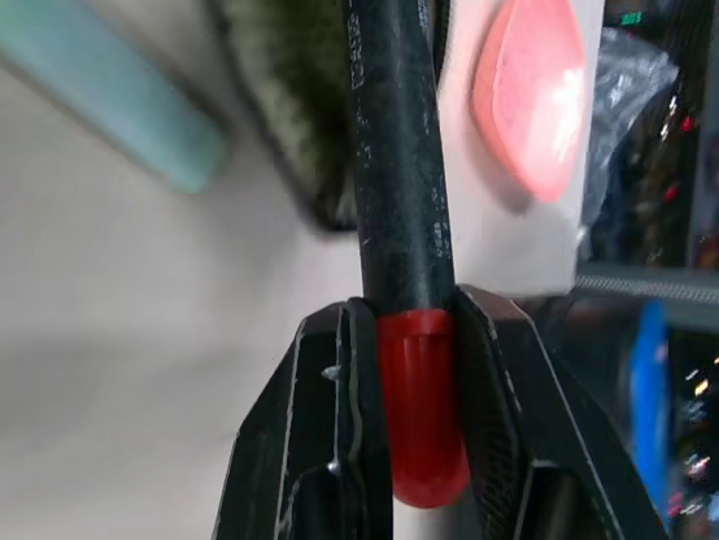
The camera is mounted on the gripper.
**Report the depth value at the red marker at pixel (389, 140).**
96 mm

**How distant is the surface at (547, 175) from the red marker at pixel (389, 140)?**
368 mm

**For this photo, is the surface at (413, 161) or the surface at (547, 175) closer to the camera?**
The surface at (413, 161)

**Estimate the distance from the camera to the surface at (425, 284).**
92 mm

